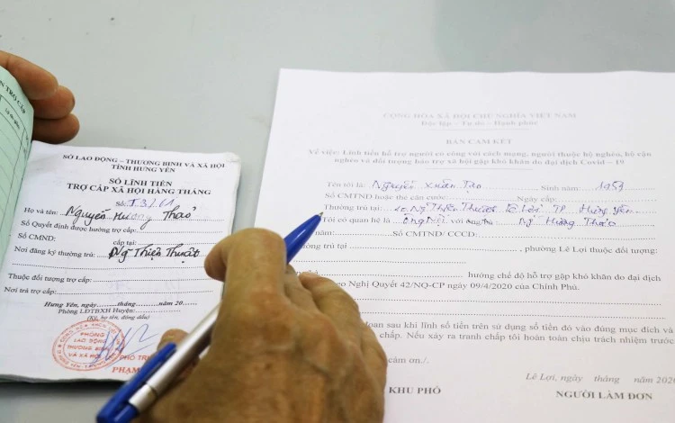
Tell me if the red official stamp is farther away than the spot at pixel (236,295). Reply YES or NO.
YES.
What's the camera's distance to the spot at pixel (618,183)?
Approximately 47.7 cm.
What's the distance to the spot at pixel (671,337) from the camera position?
It's 41.8 cm away.
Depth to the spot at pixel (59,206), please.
47.5 cm.
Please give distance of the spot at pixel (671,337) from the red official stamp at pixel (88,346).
They're about 26.6 cm apart.
